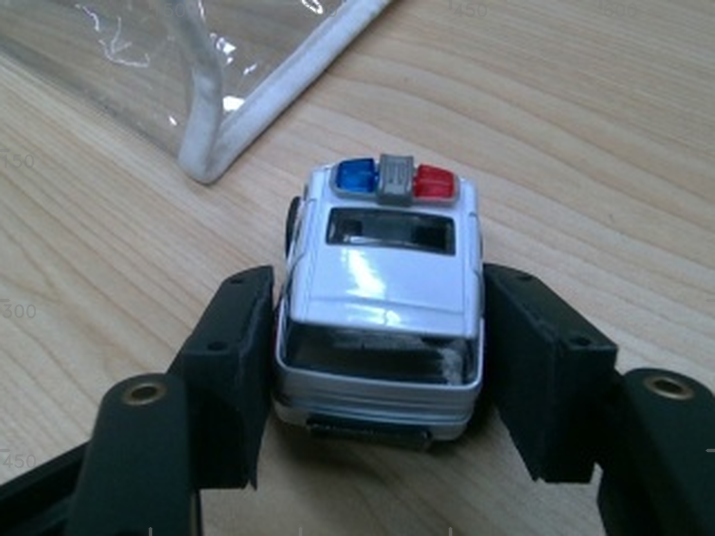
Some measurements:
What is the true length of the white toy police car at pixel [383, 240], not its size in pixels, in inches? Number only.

2.0

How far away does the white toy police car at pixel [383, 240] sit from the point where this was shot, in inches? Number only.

3.4

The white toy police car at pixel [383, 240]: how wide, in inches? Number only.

1.3

